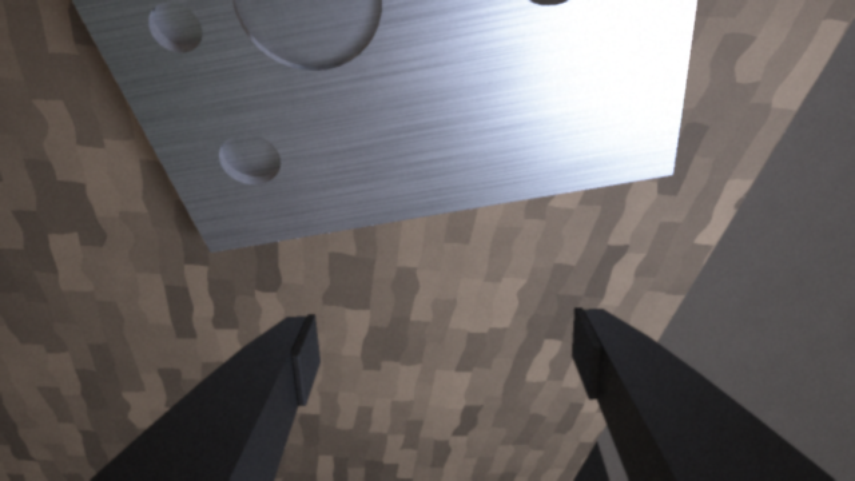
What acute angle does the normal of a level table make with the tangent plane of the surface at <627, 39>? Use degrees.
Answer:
90
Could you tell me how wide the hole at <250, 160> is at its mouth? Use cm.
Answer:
2
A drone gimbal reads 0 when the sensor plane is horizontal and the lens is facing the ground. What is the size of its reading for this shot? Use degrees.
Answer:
41
